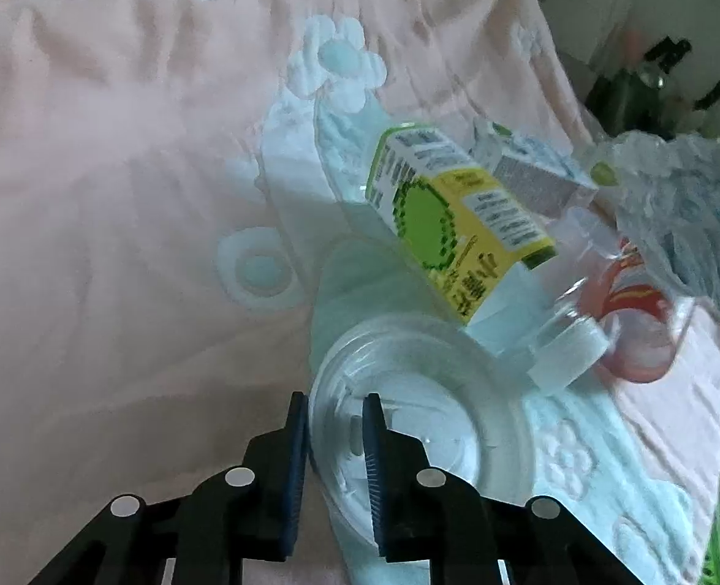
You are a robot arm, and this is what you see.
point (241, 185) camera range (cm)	21.1
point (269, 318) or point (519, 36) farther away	point (519, 36)
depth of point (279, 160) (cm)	23.8
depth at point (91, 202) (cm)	17.1
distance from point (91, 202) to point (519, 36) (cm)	46.6
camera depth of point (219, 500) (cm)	6.4
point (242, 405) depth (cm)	13.1
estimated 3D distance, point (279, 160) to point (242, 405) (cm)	16.9
